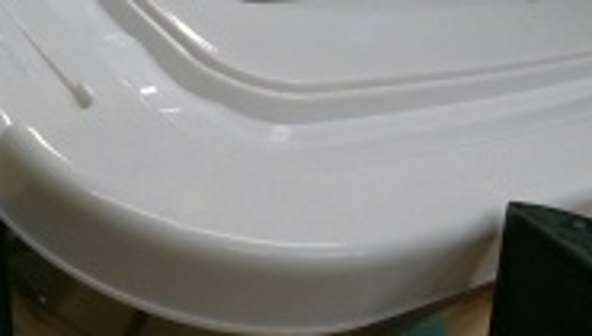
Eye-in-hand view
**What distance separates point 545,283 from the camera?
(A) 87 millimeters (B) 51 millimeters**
A

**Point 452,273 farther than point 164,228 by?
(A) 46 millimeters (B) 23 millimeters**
B

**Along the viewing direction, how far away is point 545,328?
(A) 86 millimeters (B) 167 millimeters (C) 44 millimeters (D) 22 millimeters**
A

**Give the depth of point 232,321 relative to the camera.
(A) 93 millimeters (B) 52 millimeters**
A

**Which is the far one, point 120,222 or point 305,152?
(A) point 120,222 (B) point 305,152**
B

